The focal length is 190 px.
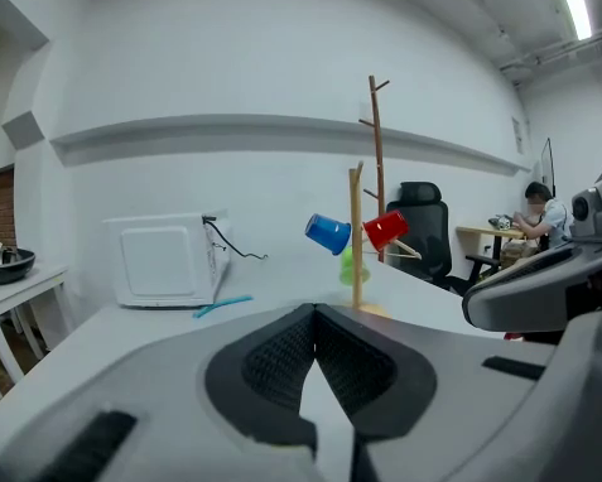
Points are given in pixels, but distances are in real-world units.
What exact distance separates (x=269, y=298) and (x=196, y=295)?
0.201m

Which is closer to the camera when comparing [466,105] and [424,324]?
[424,324]

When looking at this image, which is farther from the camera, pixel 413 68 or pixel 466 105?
pixel 466 105

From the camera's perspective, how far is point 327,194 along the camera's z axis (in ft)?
3.723

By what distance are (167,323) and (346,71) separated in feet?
4.783

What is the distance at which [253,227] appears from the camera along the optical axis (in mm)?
1060

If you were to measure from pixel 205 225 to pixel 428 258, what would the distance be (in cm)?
141.5

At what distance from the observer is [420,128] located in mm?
1067

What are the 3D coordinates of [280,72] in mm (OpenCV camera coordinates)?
(-125, -910, 798)

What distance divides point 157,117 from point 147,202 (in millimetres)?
455

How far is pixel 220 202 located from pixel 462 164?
2.137 meters

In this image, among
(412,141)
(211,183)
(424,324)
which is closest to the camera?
(424,324)

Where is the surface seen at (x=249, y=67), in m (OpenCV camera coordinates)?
(-0.296, -0.912, 0.754)

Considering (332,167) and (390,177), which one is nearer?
(332,167)

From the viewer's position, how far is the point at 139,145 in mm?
816

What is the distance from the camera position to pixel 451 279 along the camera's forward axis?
1241mm

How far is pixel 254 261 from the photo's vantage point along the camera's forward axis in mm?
904

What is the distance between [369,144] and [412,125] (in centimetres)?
35.0

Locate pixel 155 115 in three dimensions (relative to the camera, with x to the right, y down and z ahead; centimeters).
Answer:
(-74.3, -59.2, 70.0)

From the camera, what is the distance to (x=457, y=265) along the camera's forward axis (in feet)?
5.298

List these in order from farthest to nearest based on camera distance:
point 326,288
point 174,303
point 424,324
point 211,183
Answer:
point 211,183
point 326,288
point 174,303
point 424,324

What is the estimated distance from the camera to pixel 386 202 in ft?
4.173

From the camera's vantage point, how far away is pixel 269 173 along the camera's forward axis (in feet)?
3.371
